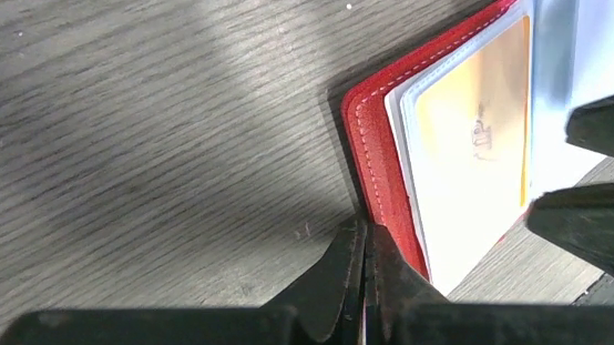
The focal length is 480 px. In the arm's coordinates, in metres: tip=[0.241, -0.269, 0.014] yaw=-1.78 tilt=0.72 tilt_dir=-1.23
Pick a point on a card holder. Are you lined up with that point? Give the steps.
Card holder: pixel (378, 101)
Spot straight below the gripper: (354, 226)
Offset right in the picture ≈ 0.002 m
Offset up in the picture ≈ 0.044 m
Picture right, in the arm's axes = (cos(yaw), sin(yaw)) = (cos(-1.78), sin(-1.78)) = (-0.208, -0.978)
Picture up, in the arm's axes = (-sin(yaw), cos(yaw)) = (0.978, -0.208)
Move = offset right · picture right + offset up · picture up = 0.002 · (-0.208, -0.978) + 0.044 · (0.978, -0.208) = (0.043, -0.011) m
New position = tip + move = (0.241, -0.269) + (0.043, -0.011) = (0.284, -0.280) m
Length of the move = √(0.043² + (-0.011)²) = 0.044 m
Lined up (within 0.02 m)? 0.044 ≥ 0.02, so no
